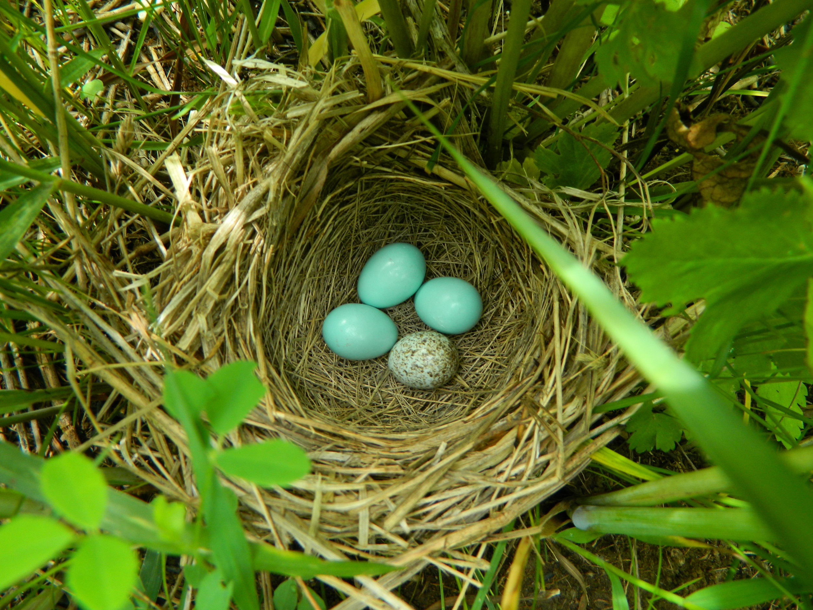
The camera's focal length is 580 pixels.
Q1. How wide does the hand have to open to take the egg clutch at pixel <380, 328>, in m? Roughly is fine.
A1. 0.04 m.

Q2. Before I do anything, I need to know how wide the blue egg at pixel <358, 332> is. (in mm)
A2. 15 mm.

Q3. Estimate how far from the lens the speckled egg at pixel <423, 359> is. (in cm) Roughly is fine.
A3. 15 cm.

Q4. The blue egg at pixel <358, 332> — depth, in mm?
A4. 156 mm.

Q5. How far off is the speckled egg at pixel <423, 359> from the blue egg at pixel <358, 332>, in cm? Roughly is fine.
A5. 2 cm.

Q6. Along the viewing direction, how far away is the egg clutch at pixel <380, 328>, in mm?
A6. 160 mm.

